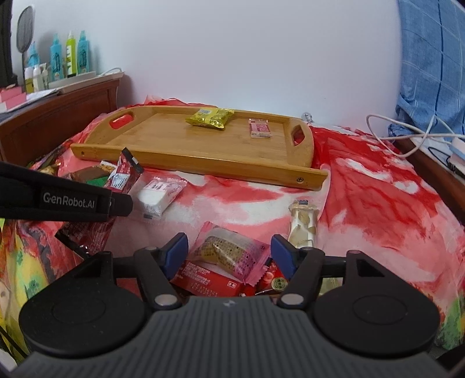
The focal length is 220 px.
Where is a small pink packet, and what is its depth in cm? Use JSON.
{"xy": [260, 128], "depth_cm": 38.6}
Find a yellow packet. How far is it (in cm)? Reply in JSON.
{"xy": [209, 118], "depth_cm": 39.4}
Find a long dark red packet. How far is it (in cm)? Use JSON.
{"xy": [125, 171], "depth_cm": 19.6}
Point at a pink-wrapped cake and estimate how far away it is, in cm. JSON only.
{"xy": [230, 253], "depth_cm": 15.2}
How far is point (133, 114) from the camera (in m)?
0.419
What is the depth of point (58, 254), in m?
0.155
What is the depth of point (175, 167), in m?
0.265
